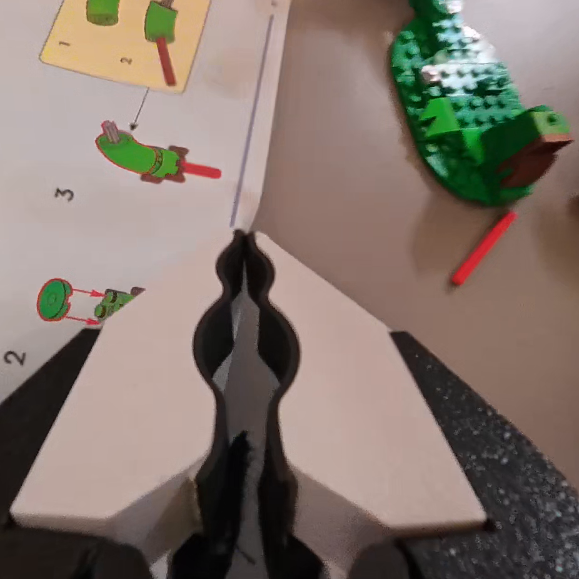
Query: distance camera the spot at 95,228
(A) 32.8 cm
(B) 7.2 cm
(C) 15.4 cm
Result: (C) 15.4 cm
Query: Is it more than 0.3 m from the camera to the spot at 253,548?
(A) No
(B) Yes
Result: (A) No
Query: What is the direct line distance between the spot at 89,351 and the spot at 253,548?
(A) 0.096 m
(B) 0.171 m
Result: (A) 0.096 m
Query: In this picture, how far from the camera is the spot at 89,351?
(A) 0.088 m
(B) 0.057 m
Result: (A) 0.088 m
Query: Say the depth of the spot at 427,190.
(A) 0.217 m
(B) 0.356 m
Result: (A) 0.217 m
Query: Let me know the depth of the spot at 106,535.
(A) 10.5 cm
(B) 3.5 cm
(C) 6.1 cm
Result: (C) 6.1 cm
